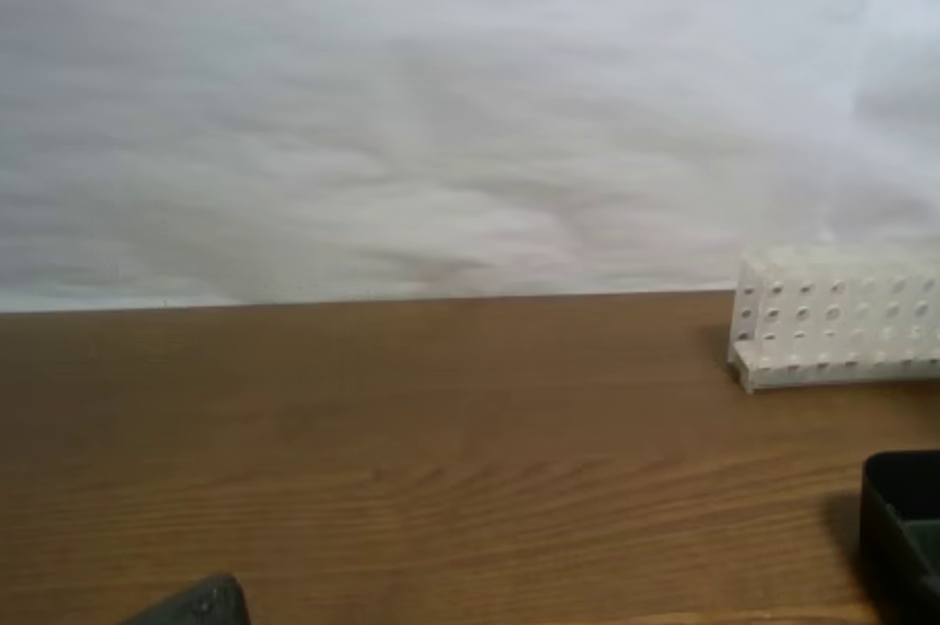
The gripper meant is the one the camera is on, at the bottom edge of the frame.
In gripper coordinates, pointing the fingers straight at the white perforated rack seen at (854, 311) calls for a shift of 0.188 meters right and 0.092 meters down.
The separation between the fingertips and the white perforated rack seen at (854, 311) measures 0.423 meters.
